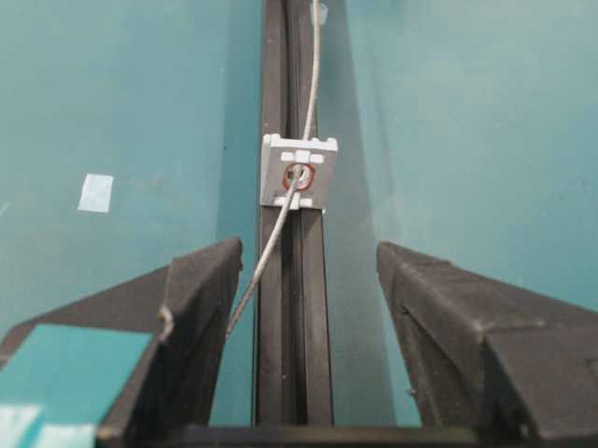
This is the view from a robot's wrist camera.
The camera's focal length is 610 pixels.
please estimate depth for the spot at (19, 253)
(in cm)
About 20.6 cm
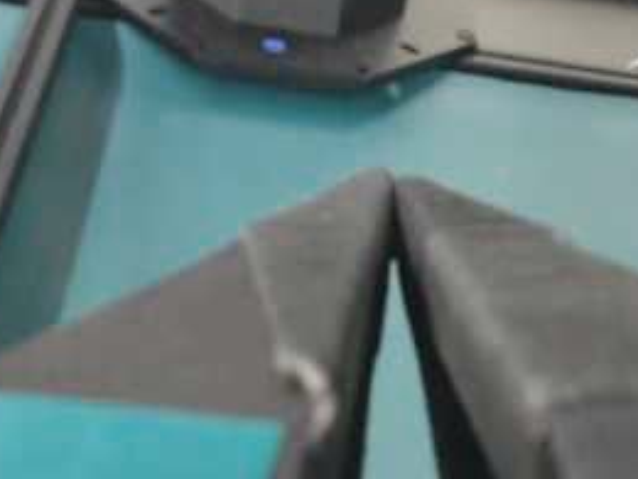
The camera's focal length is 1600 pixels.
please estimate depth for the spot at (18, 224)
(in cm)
About 65.8 cm
